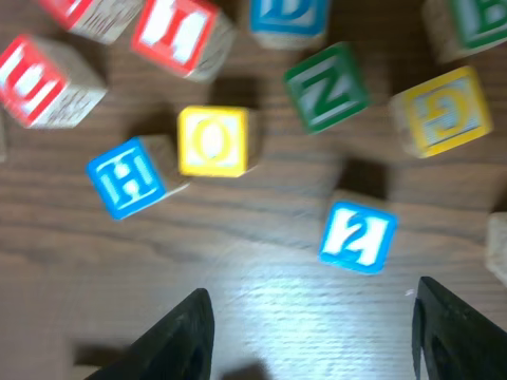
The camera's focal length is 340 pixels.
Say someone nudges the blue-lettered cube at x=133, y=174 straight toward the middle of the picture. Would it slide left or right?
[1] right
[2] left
1
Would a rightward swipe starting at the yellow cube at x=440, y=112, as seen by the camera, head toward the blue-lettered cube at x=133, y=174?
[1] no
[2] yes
1
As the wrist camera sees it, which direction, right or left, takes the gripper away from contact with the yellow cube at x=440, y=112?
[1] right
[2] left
2
